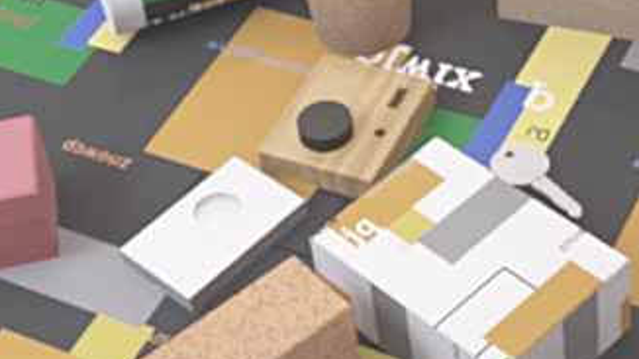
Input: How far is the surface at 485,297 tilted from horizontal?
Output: 0 degrees
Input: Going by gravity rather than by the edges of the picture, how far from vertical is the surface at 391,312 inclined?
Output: 0 degrees
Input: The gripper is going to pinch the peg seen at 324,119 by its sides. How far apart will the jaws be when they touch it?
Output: 24 millimetres
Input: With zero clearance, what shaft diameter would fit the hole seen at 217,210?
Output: 21 millimetres
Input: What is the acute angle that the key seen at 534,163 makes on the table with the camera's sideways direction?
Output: 56 degrees
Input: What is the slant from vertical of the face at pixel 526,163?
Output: 90 degrees
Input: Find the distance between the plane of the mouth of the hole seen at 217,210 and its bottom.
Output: 3 millimetres
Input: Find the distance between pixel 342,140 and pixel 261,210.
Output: 46 millimetres
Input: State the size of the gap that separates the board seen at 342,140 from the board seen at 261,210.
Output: 6 millimetres
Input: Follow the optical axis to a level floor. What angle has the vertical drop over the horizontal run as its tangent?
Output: 46 degrees
